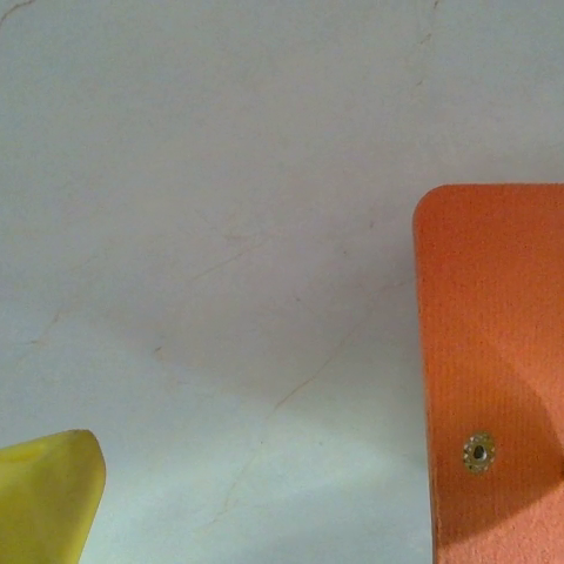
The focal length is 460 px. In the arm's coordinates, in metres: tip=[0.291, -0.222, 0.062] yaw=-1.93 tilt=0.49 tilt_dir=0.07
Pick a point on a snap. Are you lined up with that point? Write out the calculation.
Snap: pixel (477, 449)
Going straight down, the gripper lands at: (366, 395)
Offset right in the image ≈ 0.028 m
Offset up in the image ≈ 0.002 m
Image right, in the arm's axes = (cos(yaw), sin(yaw)) = (cos(-1.93), sin(-1.93)) = (-0.352, -0.936)
Image up, in the arm's axes = (-sin(yaw), cos(yaw)) = (0.936, -0.352)
Move = offset right × image right + offset up × image up = 0.028 × (-0.352, -0.936) + 0.002 × (0.936, -0.352) = (-0.008, -0.027) m
Target = tip + move = (0.291, -0.222) + (-0.008, -0.027) = (0.283, -0.249) m
Length of the move = √((-0.008)² + (-0.027)²) = 0.028 m
Lined up (within 0.02 m)? 0.028 ≥ 0.02, so no
